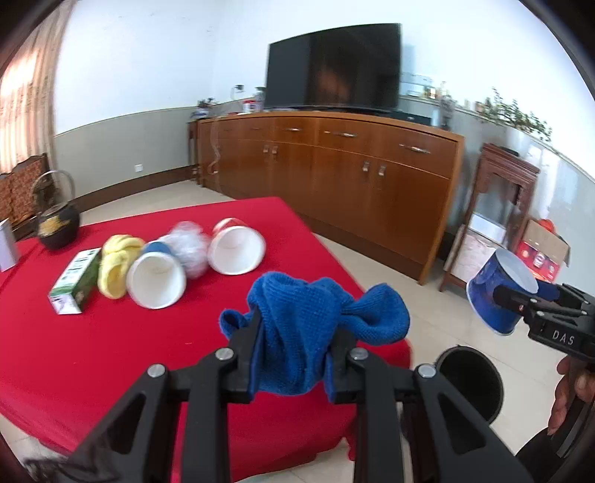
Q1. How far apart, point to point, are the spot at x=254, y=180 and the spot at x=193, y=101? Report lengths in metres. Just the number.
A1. 1.678

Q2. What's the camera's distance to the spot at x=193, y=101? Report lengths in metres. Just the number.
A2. 2.160

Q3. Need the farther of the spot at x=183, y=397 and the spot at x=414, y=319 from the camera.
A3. spot at x=414, y=319

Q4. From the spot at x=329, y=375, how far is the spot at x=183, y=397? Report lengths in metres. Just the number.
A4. 0.053

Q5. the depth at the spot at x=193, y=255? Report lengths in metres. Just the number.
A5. 0.285

